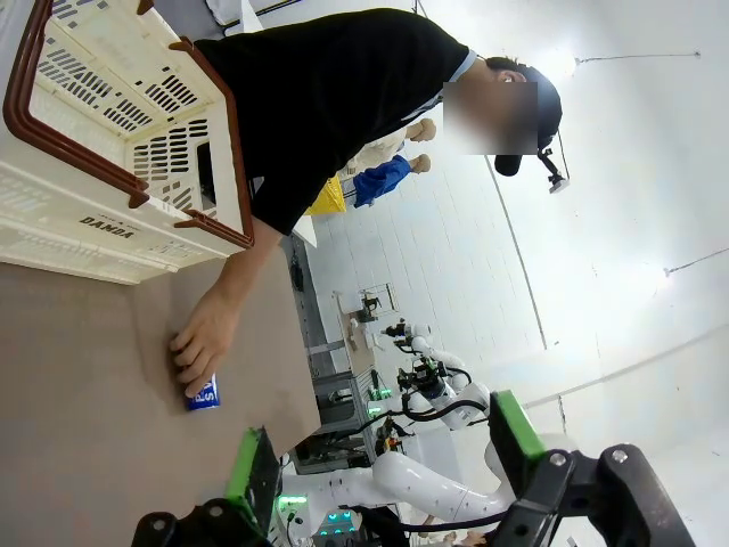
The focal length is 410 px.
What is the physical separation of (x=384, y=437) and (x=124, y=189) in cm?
269.6

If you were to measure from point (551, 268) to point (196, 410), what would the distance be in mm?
4321

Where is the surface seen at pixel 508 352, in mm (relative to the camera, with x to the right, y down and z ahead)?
(1653, 768, 4267)

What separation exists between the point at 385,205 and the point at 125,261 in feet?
13.98

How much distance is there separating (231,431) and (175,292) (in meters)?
0.29

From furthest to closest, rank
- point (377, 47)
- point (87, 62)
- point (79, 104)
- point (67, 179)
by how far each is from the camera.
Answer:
point (377, 47) → point (79, 104) → point (87, 62) → point (67, 179)

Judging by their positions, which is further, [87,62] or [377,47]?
[377,47]

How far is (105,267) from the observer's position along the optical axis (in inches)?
17.35

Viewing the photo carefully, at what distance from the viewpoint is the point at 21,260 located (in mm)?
323

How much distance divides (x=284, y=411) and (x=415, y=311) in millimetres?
3521

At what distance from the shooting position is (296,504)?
1026 mm

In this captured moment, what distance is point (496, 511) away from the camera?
0.87 metres

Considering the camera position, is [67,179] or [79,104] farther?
[79,104]

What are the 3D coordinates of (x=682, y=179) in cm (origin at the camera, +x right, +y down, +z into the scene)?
(396.1, -125.0, 380.3)

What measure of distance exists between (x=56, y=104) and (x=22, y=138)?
13.80 inches

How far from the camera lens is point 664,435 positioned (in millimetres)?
3807

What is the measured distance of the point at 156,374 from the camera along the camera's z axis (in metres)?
0.55

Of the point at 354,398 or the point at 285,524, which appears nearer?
the point at 285,524

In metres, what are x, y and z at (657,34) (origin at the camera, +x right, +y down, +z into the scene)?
(4.018, -3.307, 3.713)

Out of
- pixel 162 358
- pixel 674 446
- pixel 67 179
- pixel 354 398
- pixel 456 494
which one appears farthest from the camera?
pixel 674 446

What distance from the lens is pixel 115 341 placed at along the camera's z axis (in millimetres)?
476

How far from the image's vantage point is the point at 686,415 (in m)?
3.75

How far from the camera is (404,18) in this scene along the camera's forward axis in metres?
0.75
